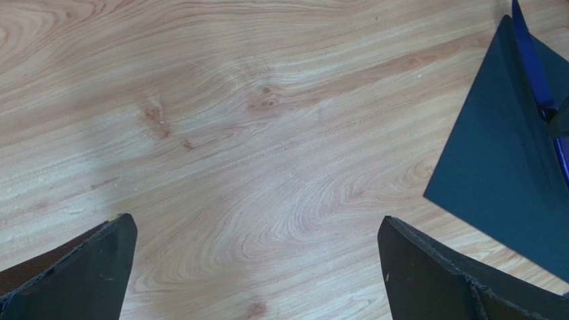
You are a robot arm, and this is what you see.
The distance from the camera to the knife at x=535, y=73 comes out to 432 mm.
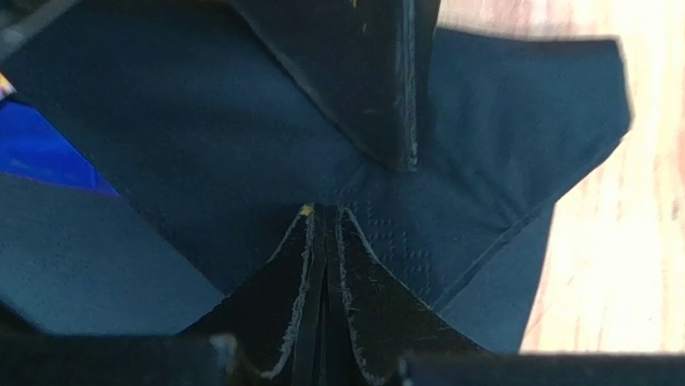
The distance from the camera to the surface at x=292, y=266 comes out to 106 mm.
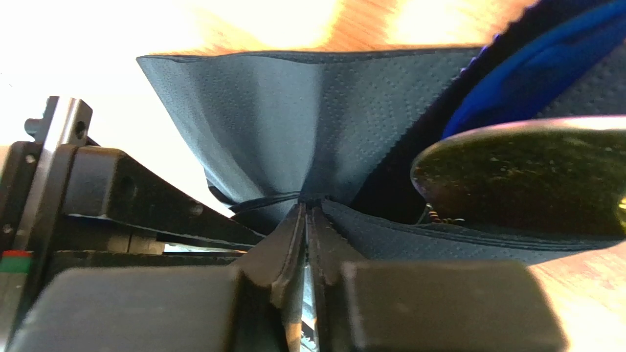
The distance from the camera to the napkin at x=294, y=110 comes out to 112 mm.
